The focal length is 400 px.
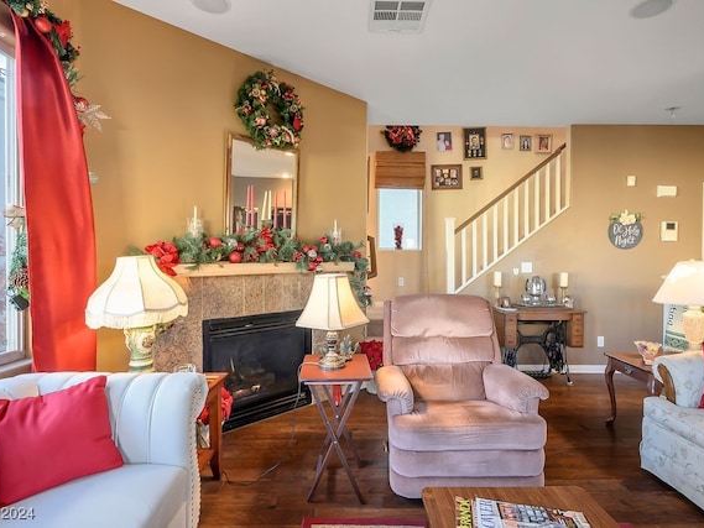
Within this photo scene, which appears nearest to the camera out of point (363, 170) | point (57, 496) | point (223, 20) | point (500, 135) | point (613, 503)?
point (57, 496)

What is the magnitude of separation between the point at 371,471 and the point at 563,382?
2661 mm

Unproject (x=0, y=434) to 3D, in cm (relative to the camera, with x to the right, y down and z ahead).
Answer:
(-115, 56, 134)

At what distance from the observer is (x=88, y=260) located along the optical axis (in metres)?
2.09

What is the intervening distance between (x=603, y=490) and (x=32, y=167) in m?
3.30

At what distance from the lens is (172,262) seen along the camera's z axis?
247 cm

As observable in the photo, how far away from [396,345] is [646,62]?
2.89m

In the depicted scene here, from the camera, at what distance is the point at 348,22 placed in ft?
8.50

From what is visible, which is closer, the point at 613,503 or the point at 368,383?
the point at 613,503

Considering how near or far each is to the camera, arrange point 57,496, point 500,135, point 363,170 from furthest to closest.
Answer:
1. point 500,135
2. point 363,170
3. point 57,496

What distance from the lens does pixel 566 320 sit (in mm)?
4084

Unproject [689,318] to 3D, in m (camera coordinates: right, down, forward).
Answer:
(2.24, 0.36, 2.60)

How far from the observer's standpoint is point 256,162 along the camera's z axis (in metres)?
3.12

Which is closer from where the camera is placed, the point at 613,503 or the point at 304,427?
the point at 613,503

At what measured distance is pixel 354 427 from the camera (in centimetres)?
294

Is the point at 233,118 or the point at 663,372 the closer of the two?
the point at 663,372

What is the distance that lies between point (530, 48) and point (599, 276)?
2706 millimetres

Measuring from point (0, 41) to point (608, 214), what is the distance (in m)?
5.15

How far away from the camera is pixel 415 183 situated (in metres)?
5.53

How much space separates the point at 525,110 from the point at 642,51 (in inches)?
49.5

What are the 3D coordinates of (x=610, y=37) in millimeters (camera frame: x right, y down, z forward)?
(1766, -1545, 2687)

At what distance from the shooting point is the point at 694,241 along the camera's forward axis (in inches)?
170

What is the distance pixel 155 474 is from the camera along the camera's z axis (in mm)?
1459
